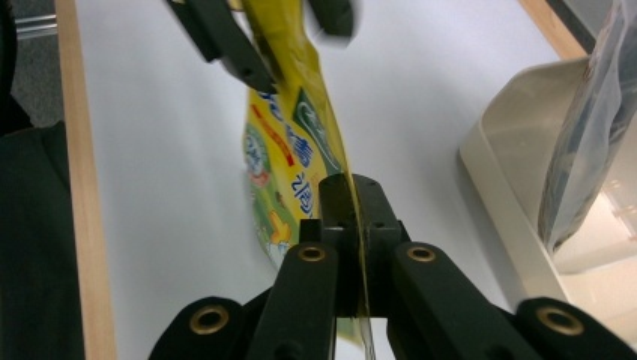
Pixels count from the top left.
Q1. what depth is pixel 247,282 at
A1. 24.8 centimetres

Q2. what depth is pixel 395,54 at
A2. 35.1 centimetres

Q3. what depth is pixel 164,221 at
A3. 26.0 centimetres

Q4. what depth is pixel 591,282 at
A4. 27.2 centimetres

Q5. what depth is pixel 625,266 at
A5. 28.0 centimetres

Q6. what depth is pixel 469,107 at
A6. 33.4 centimetres

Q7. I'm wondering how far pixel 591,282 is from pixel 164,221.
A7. 35.6 centimetres

